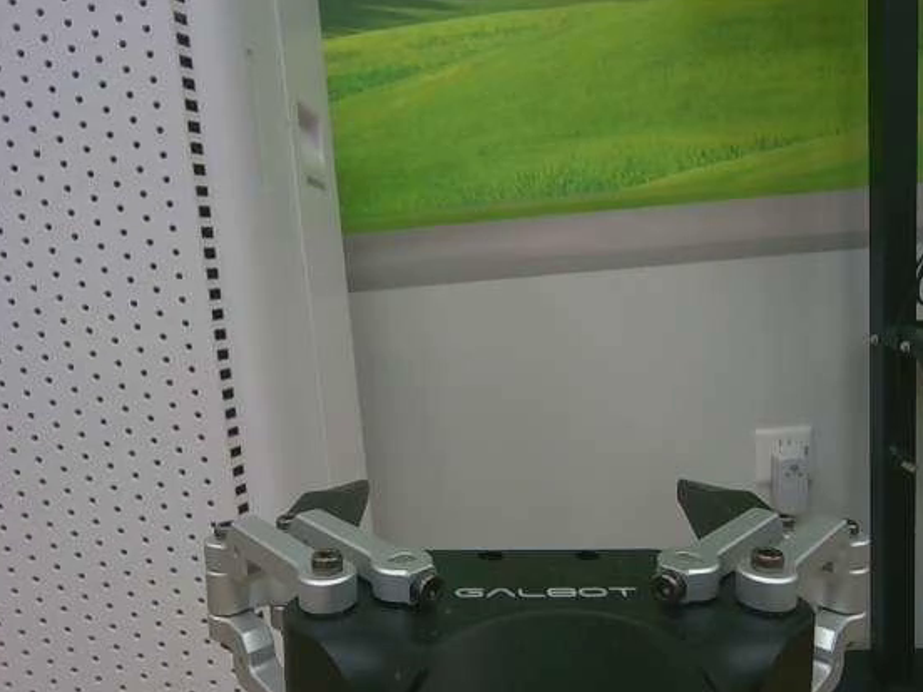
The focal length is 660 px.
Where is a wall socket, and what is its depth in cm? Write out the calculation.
Location: (786, 442)
Edge pixels: (756, 457), (811, 457)
Span in the image = 811 − 756 = 55 px
True span ≈ 7.7 cm
Depth = focal length × true span / span in the image = 660 × 7.7 / 55 = 92.4 cm
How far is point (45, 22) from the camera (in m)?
0.42
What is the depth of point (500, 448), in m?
1.01
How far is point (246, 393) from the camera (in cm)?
46.6
